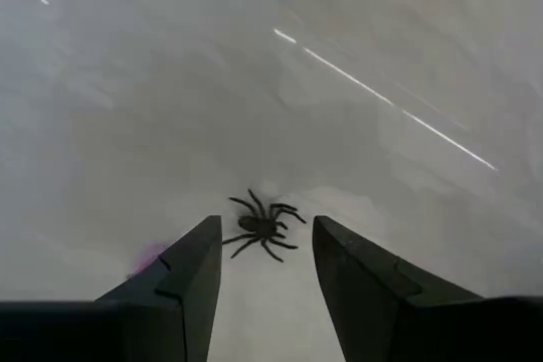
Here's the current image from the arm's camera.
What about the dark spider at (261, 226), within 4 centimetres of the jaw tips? yep
